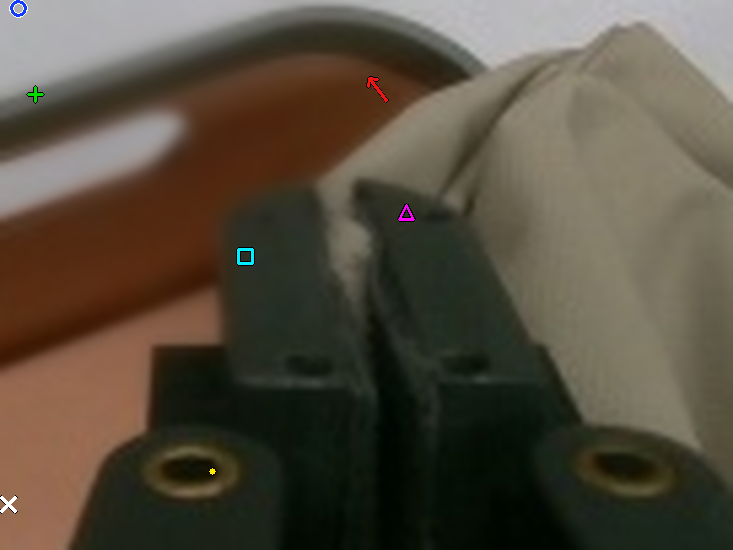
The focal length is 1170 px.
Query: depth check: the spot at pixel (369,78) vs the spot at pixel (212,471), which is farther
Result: the spot at pixel (369,78)
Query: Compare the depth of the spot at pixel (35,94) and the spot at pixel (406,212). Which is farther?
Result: the spot at pixel (35,94)
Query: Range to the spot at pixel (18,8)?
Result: 13.3 inches
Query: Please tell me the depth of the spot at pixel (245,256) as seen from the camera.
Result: 4.0 inches
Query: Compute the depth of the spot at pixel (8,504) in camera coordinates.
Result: 10.4 inches
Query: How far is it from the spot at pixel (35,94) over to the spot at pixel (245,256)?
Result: 5.2 inches
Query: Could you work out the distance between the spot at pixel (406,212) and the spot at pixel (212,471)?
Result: 1.8 inches
